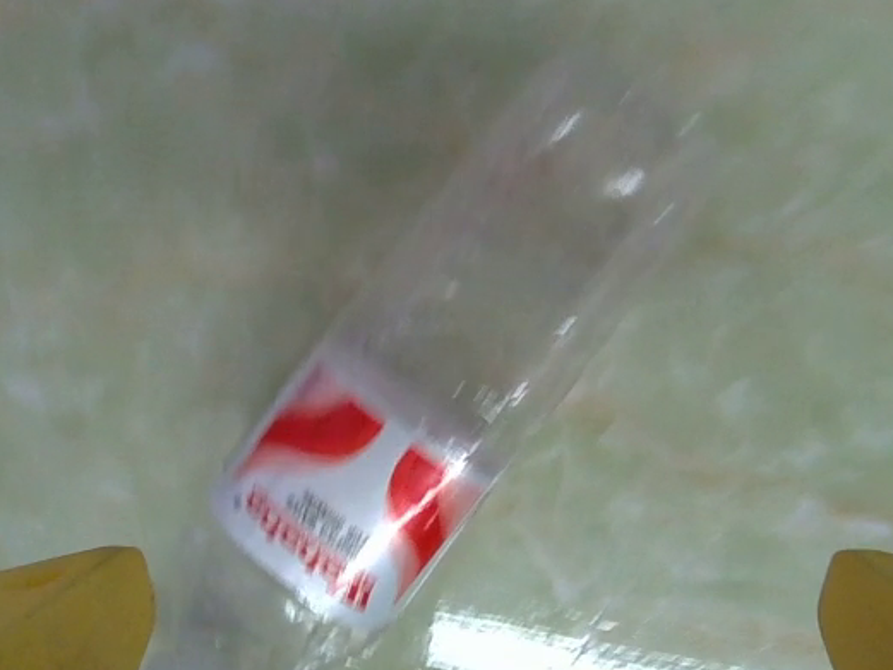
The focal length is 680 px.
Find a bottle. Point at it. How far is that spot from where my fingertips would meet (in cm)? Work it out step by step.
Where the fingertips would meet: pixel (484, 542), depth ≈ 9.5 cm
Bottle: pixel (336, 504), depth ≈ 16.1 cm
Ahead = object depth − fingertip depth = 16.1 − 9.5 = 6.6 cm
Right of the fingertips ≈ -3.4 cm
Down from the fingertips ≈ 1.1 cm
Straight-line distance = √(ahead² + right² + down²) = √(6.6² + (-3.4)² + 1.1²) = 7.5 cm
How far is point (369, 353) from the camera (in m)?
0.167
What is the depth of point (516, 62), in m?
0.225
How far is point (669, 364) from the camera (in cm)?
22.4
